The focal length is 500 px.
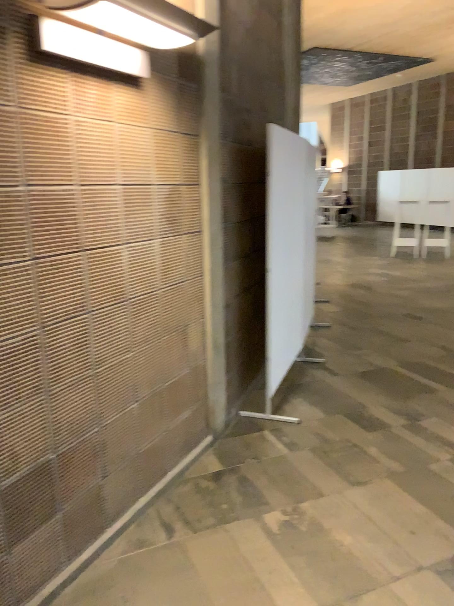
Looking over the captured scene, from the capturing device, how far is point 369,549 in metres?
2.19

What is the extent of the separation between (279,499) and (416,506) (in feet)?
2.20

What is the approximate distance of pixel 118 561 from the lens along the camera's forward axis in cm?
215

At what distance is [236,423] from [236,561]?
126 centimetres

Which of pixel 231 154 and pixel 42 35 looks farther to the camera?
pixel 231 154

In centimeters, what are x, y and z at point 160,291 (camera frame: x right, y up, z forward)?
(-33, 3, 257)

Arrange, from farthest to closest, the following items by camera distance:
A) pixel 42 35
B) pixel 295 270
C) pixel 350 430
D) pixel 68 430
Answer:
pixel 295 270, pixel 350 430, pixel 68 430, pixel 42 35

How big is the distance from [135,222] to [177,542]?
4.80 ft

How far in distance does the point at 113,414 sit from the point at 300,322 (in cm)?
271

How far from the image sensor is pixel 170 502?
2.54 meters

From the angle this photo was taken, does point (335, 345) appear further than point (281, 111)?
Yes

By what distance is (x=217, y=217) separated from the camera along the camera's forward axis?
3.09 metres

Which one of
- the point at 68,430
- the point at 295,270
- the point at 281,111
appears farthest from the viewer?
the point at 281,111

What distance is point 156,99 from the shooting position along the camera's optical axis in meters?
2.39

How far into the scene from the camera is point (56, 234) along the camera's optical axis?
189cm

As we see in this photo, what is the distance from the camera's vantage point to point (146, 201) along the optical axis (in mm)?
2396

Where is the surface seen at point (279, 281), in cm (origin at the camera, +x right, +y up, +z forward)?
(39, 11, 365)

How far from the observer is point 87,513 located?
217cm

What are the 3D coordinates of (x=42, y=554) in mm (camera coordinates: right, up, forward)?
(-712, -999, 1951)

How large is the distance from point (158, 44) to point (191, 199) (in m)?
0.95

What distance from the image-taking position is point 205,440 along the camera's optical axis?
3107 mm

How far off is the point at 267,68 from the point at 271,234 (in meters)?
1.53

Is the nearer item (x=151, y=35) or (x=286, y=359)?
(x=151, y=35)
